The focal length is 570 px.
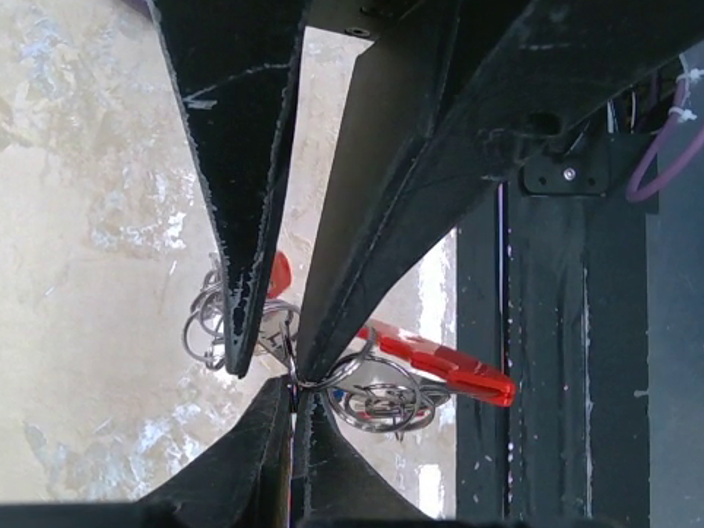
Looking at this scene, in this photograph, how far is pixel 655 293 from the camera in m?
0.47

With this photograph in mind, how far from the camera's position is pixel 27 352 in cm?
43.2

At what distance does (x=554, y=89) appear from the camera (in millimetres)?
74

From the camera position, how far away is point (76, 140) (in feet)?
1.50

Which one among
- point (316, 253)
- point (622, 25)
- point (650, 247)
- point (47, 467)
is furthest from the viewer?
point (650, 247)

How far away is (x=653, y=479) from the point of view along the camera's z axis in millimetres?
447

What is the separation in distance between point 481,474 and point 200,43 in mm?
442

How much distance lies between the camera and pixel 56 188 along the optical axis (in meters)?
0.45

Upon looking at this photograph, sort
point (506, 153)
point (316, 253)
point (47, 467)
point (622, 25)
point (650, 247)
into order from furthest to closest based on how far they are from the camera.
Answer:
point (650, 247)
point (47, 467)
point (316, 253)
point (506, 153)
point (622, 25)

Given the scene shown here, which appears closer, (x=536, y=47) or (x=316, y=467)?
(x=536, y=47)

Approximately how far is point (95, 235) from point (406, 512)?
435 millimetres

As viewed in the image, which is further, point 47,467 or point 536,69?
point 47,467

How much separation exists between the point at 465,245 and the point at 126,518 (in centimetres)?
45.1

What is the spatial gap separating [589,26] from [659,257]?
1.522 feet

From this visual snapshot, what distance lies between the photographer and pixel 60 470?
422mm

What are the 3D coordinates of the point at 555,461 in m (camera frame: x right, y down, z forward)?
(0.160, 0.156, 0.446)

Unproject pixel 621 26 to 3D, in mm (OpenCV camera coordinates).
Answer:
(29, -26, 64)

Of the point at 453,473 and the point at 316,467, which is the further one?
the point at 453,473

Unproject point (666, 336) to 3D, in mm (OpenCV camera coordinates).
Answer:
(252, 58, 462)

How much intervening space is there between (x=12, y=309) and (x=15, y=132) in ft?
0.47

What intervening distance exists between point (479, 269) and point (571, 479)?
181mm

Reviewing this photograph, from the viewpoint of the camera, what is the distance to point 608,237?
47.0 centimetres

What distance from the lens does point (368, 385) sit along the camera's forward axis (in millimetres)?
146
